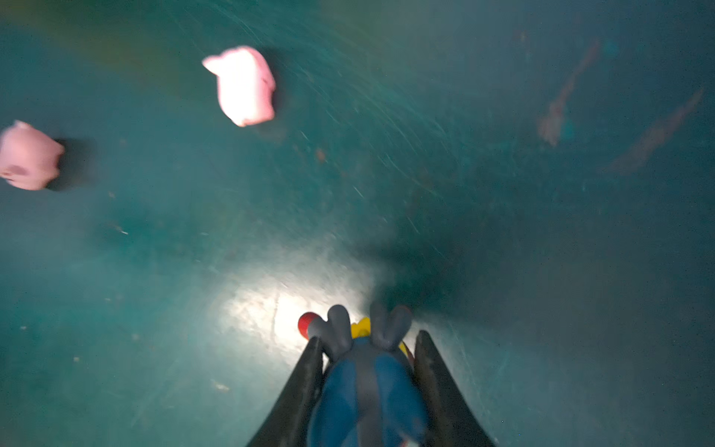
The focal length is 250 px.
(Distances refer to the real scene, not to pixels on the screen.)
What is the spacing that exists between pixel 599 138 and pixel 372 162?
123 millimetres

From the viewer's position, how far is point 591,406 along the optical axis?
0.430 ft

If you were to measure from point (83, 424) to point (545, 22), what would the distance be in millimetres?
414

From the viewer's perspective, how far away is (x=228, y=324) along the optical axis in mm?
174

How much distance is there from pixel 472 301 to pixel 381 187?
8.2cm

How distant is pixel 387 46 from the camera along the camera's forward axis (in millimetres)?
160

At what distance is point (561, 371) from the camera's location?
5.28 inches

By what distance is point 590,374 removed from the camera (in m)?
0.13

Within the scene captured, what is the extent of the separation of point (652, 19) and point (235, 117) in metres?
0.24

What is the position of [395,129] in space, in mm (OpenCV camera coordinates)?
(23, -45, 157)

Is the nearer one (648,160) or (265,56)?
(648,160)

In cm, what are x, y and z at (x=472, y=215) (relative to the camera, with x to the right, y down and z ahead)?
(6.6, 0.5, 14.6)

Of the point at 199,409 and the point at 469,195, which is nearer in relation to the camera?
the point at 469,195

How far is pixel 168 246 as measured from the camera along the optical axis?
187mm

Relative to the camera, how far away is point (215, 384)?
174mm

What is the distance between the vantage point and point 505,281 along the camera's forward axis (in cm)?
14.1
